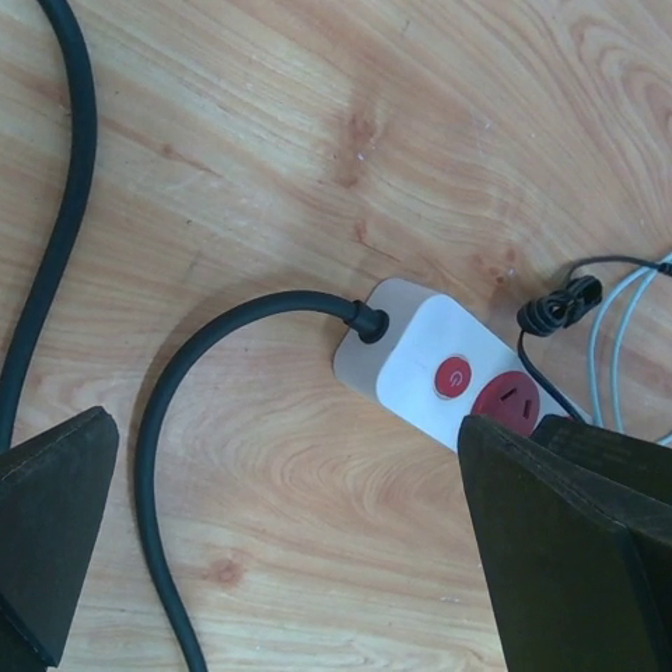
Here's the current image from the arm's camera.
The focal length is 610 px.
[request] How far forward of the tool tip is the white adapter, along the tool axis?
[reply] 0.052 meters
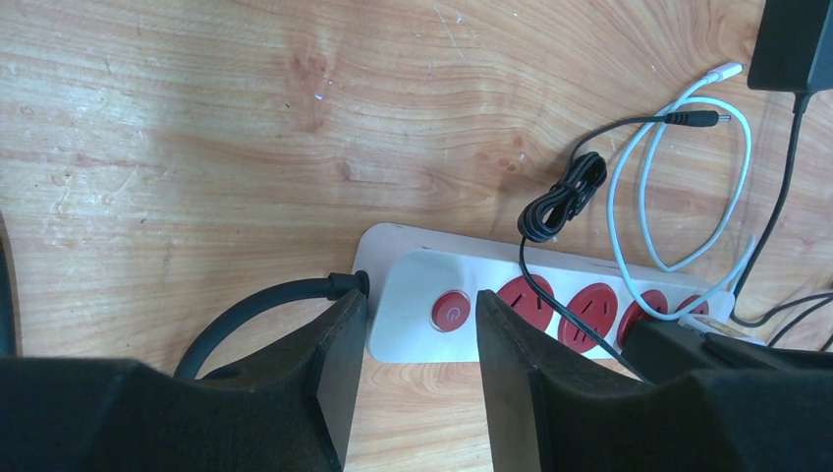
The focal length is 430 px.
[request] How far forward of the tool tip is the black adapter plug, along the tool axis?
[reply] 0.137 meters
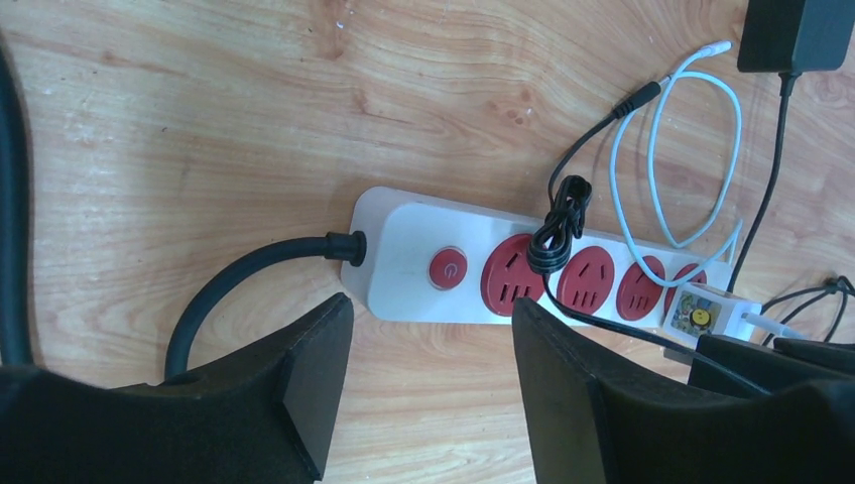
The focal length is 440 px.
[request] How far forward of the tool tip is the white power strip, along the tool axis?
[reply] 0.024 meters
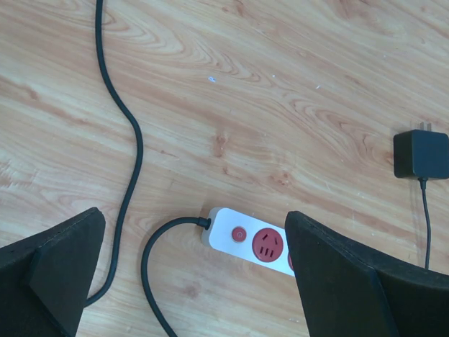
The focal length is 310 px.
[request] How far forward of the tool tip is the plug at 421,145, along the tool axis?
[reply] 0.212 meters
